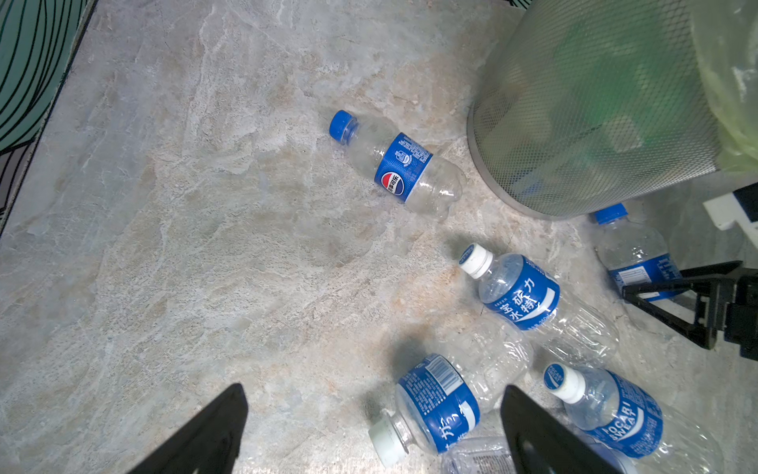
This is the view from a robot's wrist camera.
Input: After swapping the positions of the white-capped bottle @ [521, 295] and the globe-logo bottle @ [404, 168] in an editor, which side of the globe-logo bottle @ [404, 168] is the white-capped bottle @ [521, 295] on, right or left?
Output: left
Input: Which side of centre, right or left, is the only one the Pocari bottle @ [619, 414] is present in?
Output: right
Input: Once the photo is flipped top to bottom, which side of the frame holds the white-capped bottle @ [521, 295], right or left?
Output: right
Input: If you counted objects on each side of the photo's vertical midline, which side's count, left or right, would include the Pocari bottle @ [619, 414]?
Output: right
